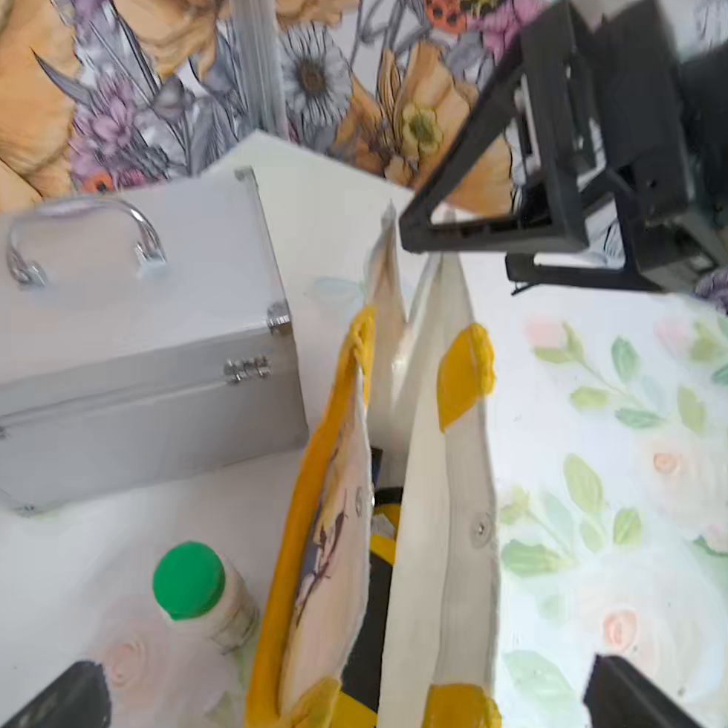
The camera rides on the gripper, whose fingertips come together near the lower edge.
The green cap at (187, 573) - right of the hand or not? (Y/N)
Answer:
N
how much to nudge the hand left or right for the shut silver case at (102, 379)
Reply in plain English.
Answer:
Measured sideways from the fingers, the position of the shut silver case at (102, 379) is 16.2cm left.
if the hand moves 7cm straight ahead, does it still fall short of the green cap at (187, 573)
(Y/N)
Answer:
Y
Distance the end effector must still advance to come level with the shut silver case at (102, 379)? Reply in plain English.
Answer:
In the pointing direction, the distance still to close between the jaws and the shut silver case at (102, 379) is 23.5cm.
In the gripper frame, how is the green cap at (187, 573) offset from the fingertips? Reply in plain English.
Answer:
The TCP reaches the green cap at (187, 573) after a tool-frame translation of 9.7cm left, 12.6cm down and 16.0cm forward.
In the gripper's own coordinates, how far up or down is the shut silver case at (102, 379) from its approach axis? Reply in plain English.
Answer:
For the arm to point straight at the shut silver case at (102, 379), its up/down shift in the gripper's frame is 4.3cm down.
